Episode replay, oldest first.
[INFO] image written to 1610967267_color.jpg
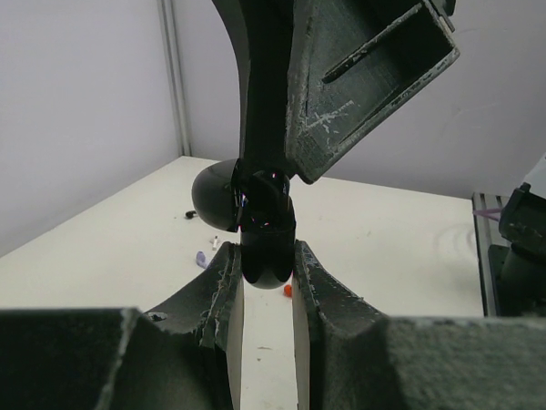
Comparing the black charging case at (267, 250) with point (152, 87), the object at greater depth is point (152, 87).
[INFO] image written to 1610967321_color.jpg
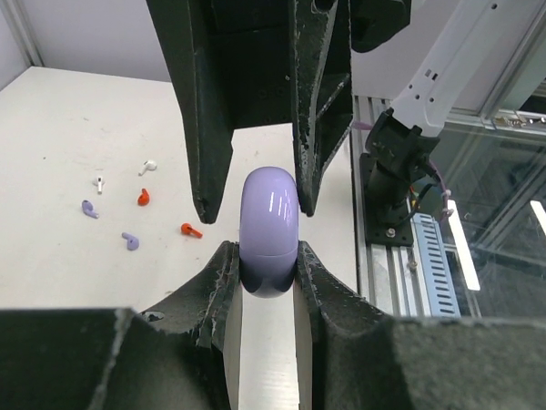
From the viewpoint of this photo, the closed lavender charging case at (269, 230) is 114mm away.
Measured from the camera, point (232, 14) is 162mm away.
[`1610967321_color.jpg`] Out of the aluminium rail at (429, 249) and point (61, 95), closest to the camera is the aluminium rail at (429, 249).
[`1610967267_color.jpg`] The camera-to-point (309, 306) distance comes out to 81mm.
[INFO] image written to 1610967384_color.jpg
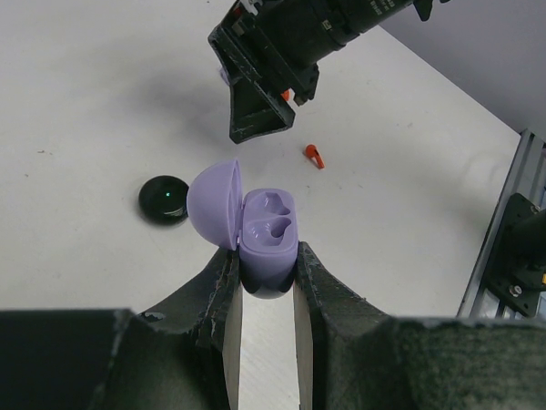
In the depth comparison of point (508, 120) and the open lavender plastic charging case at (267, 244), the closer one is the open lavender plastic charging case at (267, 244).
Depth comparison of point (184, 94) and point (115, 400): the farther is point (184, 94).
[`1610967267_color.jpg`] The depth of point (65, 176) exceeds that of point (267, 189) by 545mm.
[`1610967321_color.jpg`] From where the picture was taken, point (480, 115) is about 778mm away.
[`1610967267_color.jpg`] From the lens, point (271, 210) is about 129mm away.
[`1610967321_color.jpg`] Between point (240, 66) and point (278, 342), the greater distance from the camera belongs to point (278, 342).
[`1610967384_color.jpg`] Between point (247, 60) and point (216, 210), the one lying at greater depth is point (247, 60).
